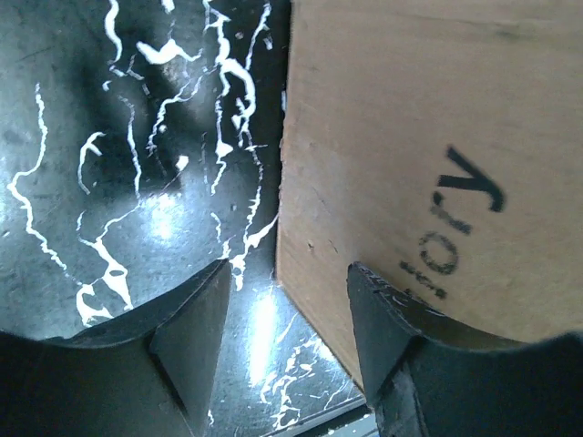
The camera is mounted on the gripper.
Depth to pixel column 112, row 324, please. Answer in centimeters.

8 cm

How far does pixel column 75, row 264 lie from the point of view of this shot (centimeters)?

17 cm

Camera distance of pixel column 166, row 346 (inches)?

3 in

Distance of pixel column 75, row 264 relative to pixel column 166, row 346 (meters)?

0.12 m

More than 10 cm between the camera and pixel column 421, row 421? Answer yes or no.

No

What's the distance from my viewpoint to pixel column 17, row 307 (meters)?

0.16 m

